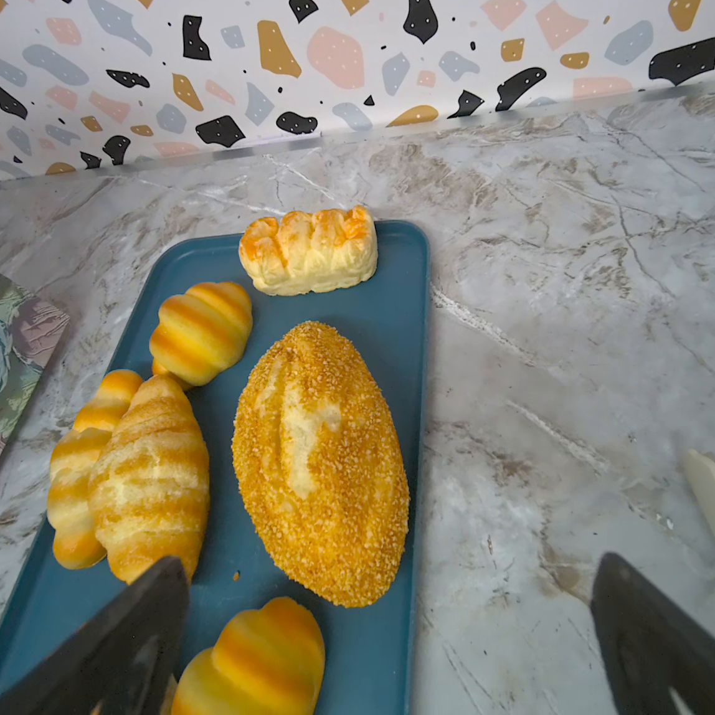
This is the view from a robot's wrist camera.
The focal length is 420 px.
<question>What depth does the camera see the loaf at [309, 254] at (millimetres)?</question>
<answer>~325 mm</answer>
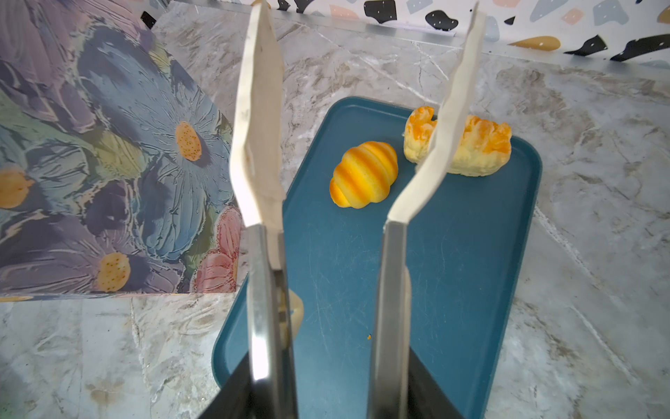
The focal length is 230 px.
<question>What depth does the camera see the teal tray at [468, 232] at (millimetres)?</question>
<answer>~264 mm</answer>
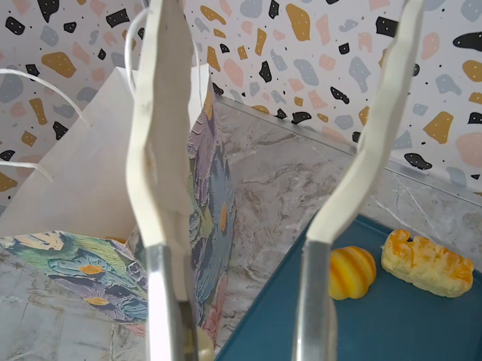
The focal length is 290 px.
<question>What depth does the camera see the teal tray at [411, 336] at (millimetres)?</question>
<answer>~384 mm</answer>
